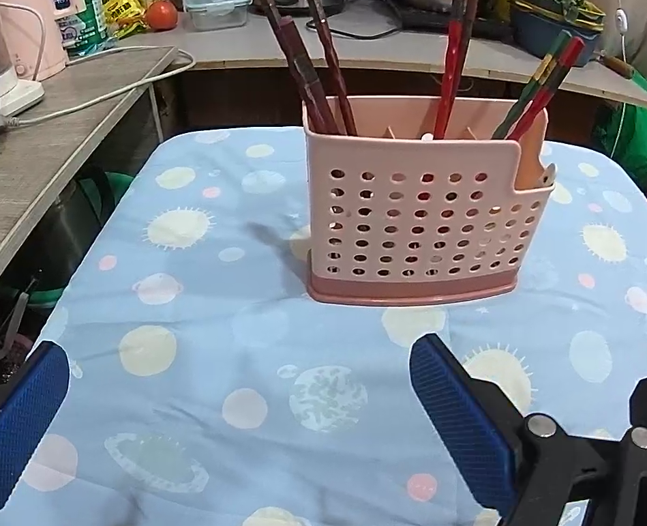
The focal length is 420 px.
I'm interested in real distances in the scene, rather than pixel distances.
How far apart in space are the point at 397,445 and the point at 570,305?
20.2cm

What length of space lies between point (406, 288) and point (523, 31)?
77.5 cm

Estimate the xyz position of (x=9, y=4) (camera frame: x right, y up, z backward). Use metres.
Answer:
(-0.457, 0.387, -0.406)

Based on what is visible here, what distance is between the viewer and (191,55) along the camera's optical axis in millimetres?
641

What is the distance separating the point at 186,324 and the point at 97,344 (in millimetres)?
74

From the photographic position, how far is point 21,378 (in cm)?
7.7

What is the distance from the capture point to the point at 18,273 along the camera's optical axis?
0.514 m

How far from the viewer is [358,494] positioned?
0.752ft

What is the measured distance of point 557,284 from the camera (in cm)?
34.5

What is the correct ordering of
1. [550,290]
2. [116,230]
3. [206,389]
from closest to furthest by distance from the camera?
1. [206,389]
2. [550,290]
3. [116,230]

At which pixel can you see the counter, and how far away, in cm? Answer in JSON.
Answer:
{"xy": [206, 387], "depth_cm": 27.6}

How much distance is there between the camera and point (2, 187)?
0.327 meters

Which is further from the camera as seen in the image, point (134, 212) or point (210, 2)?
point (210, 2)

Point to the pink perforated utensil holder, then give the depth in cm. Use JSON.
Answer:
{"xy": [423, 209], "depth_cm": 27.1}

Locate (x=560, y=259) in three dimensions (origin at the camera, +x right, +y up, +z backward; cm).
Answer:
(23.7, -0.3, -36.8)

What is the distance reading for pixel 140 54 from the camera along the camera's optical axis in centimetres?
60.9

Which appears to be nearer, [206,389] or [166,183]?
[206,389]

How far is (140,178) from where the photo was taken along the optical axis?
0.457 m

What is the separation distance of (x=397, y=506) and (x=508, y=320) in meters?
0.171
